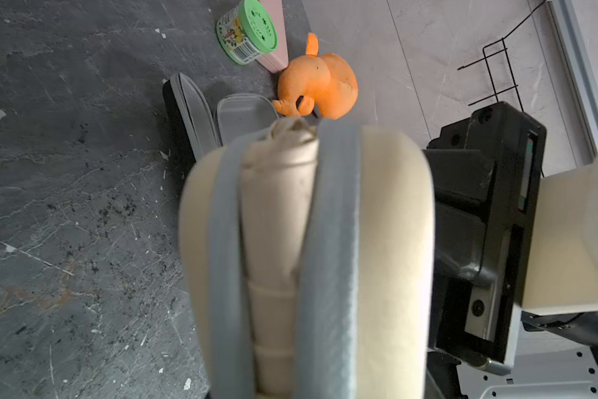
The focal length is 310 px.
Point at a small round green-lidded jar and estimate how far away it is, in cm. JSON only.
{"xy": [244, 28], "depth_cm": 39.4}
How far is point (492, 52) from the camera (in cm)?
66.7
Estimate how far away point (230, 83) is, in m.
0.411
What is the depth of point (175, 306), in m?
0.261
